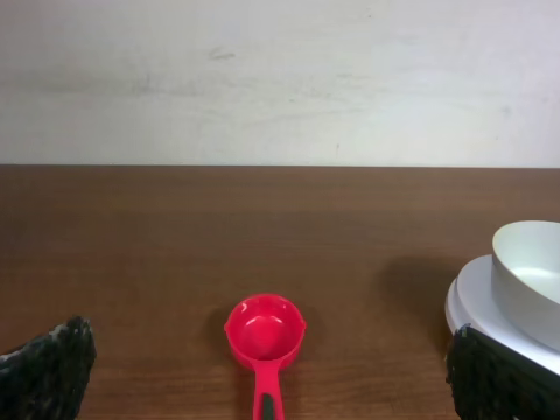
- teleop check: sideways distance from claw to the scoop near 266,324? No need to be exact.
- Left 0.01 meters
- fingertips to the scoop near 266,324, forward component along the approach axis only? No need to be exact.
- 0.16 meters
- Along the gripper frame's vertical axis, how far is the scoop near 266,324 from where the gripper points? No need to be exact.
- Down 0.15 meters
